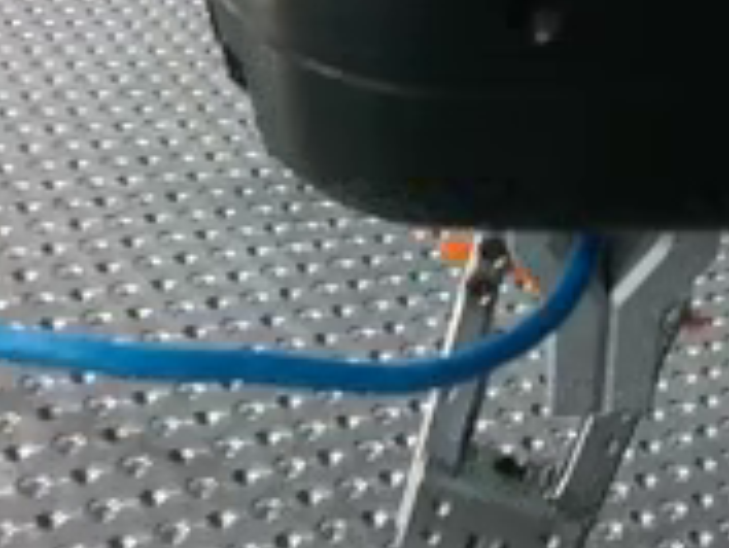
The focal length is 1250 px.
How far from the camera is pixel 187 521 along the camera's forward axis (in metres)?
0.36

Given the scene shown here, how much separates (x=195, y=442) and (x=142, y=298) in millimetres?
76

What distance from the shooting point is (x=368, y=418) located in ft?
1.35

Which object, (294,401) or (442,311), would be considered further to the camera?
(442,311)

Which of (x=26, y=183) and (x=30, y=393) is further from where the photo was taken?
(x=26, y=183)

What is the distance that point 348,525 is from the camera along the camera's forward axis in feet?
1.21

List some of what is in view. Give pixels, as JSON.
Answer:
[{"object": "blue cable", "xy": [30, 344]}]

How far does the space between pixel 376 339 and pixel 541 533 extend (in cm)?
24.7

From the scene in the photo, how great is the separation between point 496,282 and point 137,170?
0.34 meters

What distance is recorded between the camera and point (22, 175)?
1.625 feet

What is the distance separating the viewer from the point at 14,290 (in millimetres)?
433

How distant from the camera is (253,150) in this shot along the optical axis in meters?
0.55

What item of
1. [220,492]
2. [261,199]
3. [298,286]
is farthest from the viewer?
[261,199]

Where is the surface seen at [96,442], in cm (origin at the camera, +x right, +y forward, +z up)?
(-7.8, 37.9, -5.0)

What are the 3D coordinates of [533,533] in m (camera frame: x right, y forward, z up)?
(0.028, 0.205, -0.043)

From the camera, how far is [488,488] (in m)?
0.20

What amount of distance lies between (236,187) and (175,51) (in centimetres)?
12.5

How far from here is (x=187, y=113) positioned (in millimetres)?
565
